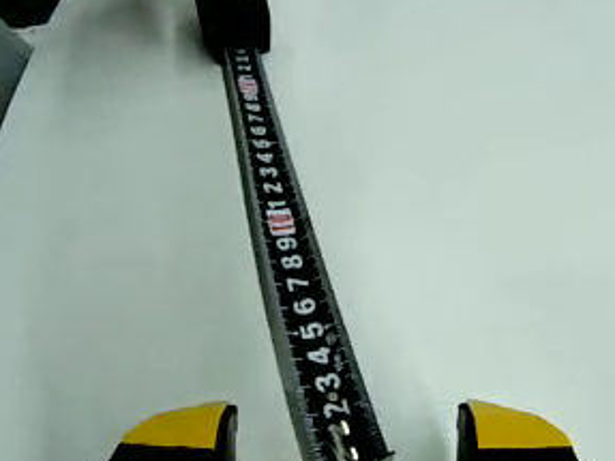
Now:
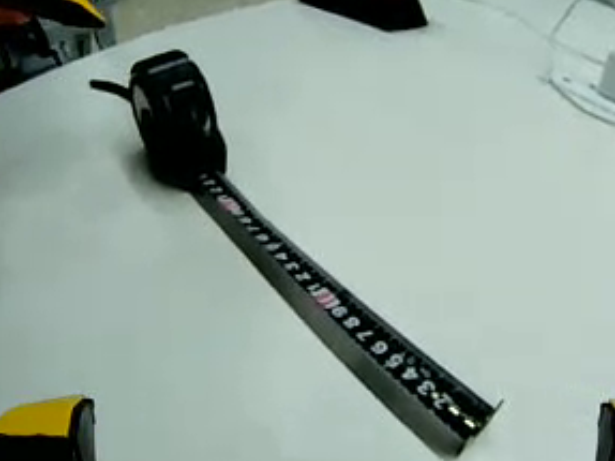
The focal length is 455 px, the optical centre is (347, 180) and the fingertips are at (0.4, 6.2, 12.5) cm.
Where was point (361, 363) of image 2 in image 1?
[274, 316]
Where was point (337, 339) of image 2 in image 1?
[267, 277]
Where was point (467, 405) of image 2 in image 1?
[362, 431]
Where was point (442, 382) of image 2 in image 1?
[349, 385]
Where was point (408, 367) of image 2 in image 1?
[322, 346]
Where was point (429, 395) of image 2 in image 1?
[326, 394]
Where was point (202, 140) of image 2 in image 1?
[246, 8]
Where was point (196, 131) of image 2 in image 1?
out of view
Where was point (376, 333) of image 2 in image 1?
[311, 286]
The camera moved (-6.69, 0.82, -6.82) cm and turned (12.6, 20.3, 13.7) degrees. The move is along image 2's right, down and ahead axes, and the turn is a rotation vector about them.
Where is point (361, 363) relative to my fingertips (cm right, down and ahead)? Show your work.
In image 1: (274, 316)
Lens distortion: small
Corrected for the turn = (274, 316) rotated by (-12.6, -20.3, -13.7) degrees = (132, 501)
Disparity in x = 132 - 361 = -229 px
Pixels from centre = 132 - 347 = -215 px
Depth = (focal length · move right - pixels from centre · move ahead) / disparity = (455 · (-6.69) - (-215) · (-6.82)) / (-229) = (-3043.95 - 1466.3) / (-229) = -4510.25 / (-229) = 19.7 cm
Right of the camera ≈ 0.6 cm
Down from the camera ≈ 8.4 cm
Offset = (right, down, depth) - fingertips = (0.6, 8.4, 19.7) - (0.4, 6.2, 12.5) = (0.2, 2.2, 7.2) cm
Between the fingers? no
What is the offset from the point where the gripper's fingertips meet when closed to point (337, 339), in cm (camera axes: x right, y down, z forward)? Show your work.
In image 1: (267, 277)
Lens distortion: small
Corrected for the turn = (267, 277) rotated by (-12.6, -20.3, -13.7) degrees = (113, 453)
Disparity in x = 113 - 337 = -224 px
Pixels from centre = 113 - 347 = -234 px
Depth = (focal length · move right - pixels from centre · move ahead) / disparity = (455 · (-6.69) - (-234) · (-6.82)) / (-224) = (-3043.95 - 1595.88) / (-224) = -4639.83 / (-224) = 20.7 cm
Right of the camera ≈ -0.5 cm
Down from the camera ≈ 7.6 cm
Offset = (right, down, depth) - fingertips = (-0.5, 7.6, 20.7) - (0.4, 6.2, 12.5) = (-0.9, 1.4, 8.2) cm
Between the fingers? no
